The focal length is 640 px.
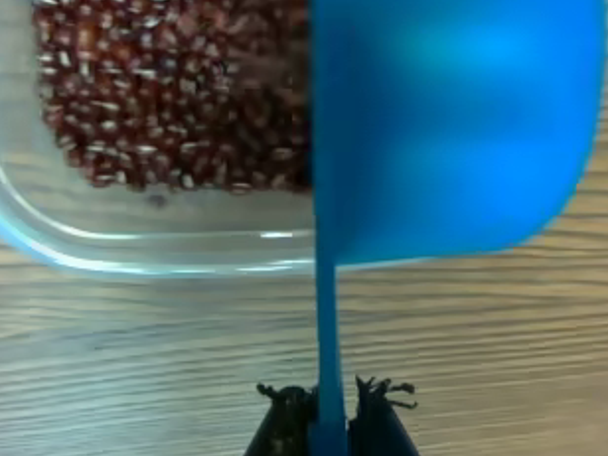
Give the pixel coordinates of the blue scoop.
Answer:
(455,54)

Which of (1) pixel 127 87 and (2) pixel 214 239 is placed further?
(2) pixel 214 239

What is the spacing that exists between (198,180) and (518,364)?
176mm

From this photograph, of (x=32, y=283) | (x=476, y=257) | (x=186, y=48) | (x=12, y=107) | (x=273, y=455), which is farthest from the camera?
(x=476, y=257)

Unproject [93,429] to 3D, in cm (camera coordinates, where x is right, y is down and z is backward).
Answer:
(-8.7, 8.4, -28.0)

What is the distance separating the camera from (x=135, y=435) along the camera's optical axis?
283 mm

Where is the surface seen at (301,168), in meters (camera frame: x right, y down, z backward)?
(-0.001, -0.021, -0.221)

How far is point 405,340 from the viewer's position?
28.5cm

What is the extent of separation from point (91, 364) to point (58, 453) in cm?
4.4

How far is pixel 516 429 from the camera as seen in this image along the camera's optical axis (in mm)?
310

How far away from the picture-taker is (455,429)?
0.305 metres

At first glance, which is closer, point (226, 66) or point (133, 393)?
point (226, 66)

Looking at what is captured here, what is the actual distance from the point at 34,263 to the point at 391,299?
0.144 meters

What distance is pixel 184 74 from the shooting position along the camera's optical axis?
204 mm

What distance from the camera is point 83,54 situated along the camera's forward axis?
0.653 feet

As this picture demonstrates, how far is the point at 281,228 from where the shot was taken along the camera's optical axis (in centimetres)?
26.0

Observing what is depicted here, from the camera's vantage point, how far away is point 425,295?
0.914ft
